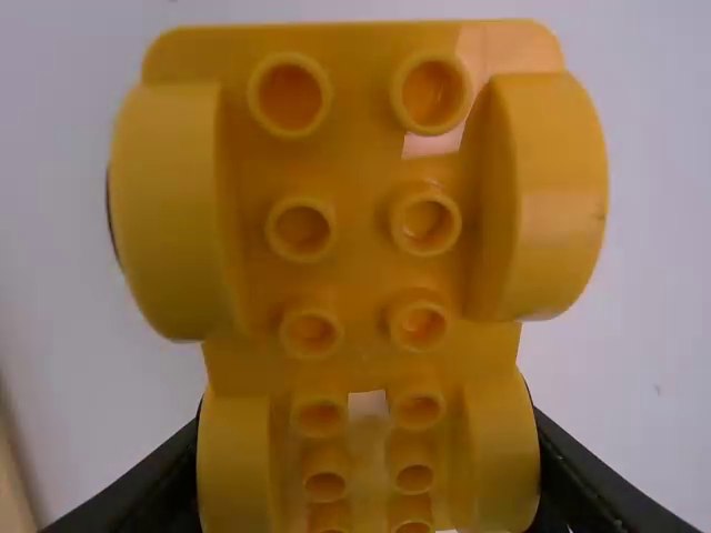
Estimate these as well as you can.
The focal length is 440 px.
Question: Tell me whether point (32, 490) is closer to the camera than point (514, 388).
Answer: no

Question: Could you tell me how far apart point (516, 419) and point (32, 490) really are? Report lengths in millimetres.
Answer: Looks like 253 millimeters.

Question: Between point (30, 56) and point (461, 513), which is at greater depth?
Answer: Point (30, 56) is more distant.

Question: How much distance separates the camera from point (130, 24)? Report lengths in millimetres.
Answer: Point (130, 24) sits about 178 millimeters away.

